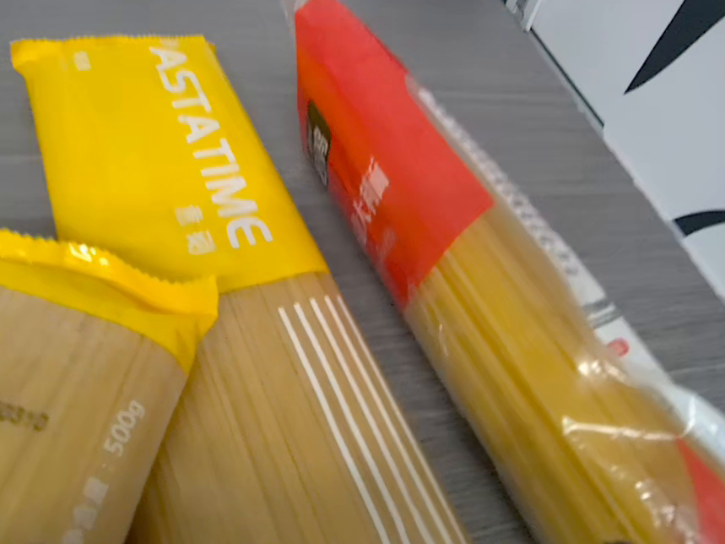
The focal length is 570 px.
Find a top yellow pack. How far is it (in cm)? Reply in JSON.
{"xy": [165, 182], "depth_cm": 20.9}
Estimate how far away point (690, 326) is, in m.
0.254
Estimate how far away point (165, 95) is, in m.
0.240
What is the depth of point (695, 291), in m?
0.270
